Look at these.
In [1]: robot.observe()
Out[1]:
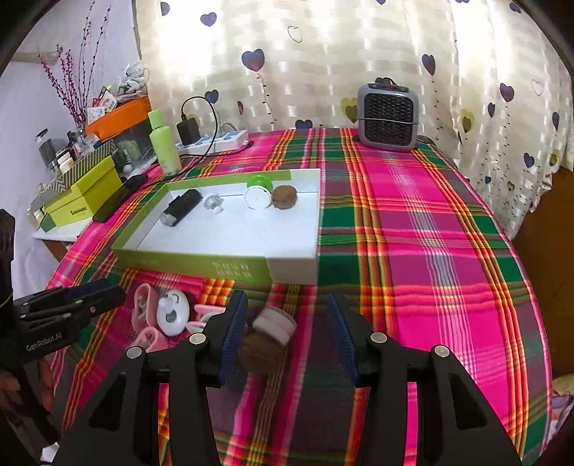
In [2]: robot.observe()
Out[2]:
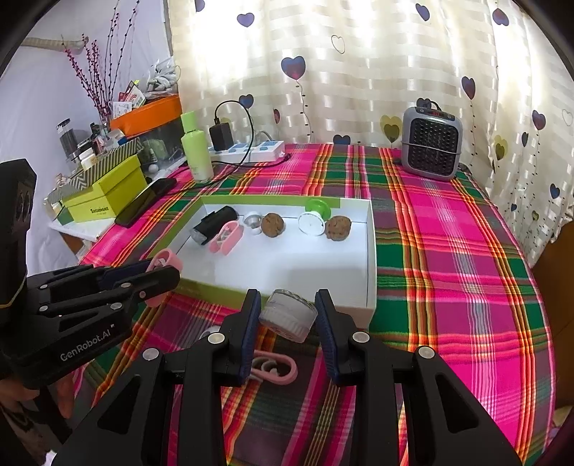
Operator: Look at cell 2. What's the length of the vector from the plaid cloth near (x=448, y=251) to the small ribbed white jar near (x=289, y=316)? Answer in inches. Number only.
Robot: 8.9
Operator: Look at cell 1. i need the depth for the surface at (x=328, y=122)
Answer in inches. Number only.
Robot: 20.9
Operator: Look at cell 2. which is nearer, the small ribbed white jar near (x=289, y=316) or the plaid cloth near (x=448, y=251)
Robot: small ribbed white jar
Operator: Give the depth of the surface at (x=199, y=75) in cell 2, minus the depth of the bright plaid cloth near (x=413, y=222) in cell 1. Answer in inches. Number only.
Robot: 10.4
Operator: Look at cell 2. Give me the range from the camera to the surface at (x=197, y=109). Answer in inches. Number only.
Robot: 21.8
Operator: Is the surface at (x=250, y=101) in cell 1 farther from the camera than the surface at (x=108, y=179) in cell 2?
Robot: Yes.
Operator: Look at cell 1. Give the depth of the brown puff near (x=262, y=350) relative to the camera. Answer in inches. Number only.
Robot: 5.1
